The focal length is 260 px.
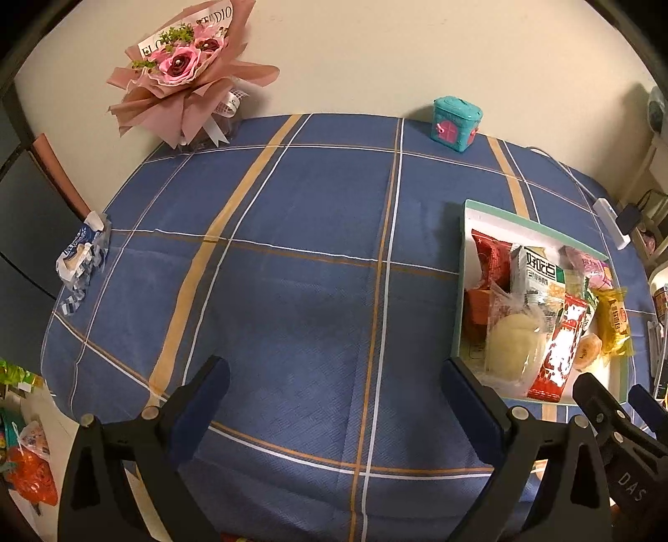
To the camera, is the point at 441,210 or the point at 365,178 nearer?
the point at 441,210

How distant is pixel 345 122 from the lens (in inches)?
17.51

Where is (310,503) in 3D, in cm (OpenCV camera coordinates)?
(-2.0, 19.5, 16.8)

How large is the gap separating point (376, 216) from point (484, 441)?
0.938ft

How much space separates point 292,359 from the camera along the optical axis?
237 millimetres

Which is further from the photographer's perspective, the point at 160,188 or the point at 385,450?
the point at 160,188

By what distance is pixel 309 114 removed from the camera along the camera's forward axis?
0.478 meters

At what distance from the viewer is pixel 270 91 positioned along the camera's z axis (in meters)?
0.443

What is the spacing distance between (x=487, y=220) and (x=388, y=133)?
256 millimetres

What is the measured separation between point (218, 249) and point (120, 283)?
0.617 ft

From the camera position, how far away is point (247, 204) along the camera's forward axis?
34.4 cm

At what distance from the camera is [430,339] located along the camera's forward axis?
236 millimetres

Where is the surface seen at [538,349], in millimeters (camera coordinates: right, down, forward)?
(162, 50, 150)

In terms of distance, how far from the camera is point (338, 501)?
16.8 centimetres

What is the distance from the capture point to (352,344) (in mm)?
241

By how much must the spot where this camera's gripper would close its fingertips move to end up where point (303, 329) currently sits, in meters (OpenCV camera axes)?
(-0.029, 0.009, 0.120)

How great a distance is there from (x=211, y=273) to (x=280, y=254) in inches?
3.61

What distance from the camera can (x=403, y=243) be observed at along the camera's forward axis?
0.291 m

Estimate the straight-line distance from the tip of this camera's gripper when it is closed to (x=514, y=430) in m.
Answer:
0.094

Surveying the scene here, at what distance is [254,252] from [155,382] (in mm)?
201

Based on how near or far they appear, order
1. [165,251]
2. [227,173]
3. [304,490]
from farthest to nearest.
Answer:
[227,173] > [165,251] > [304,490]

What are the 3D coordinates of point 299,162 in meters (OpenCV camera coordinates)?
(-0.054, -0.201, 0.382)

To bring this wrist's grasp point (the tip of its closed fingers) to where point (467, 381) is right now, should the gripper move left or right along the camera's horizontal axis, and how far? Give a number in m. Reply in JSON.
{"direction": "right", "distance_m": 0.053}

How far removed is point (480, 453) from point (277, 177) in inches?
15.88

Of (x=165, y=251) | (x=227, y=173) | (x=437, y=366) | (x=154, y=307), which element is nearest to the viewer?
(x=437, y=366)

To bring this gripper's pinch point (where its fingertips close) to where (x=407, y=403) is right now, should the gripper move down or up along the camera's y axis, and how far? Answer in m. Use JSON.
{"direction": "down", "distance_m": 0.072}

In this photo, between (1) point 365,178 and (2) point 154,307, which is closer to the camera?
(2) point 154,307
